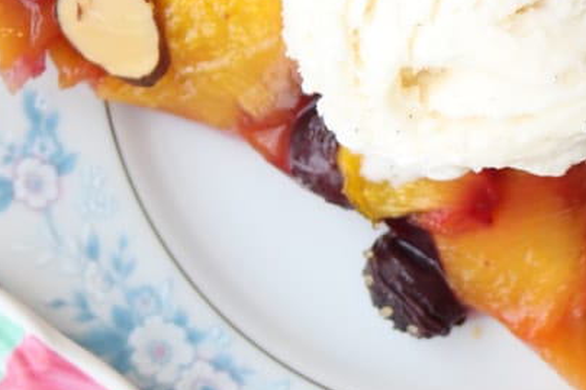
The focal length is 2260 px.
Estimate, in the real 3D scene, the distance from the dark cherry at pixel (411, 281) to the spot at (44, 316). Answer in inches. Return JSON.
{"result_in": 2.2}
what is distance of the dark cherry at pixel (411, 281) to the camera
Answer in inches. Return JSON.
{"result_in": 13.0}
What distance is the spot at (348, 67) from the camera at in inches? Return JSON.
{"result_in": 11.9}
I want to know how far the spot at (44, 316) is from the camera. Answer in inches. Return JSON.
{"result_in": 13.4}
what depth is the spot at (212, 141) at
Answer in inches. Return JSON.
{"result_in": 13.6}
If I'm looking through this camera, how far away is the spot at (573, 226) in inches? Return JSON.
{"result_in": 12.7}
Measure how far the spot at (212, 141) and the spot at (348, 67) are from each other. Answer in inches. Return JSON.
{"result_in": 1.9}
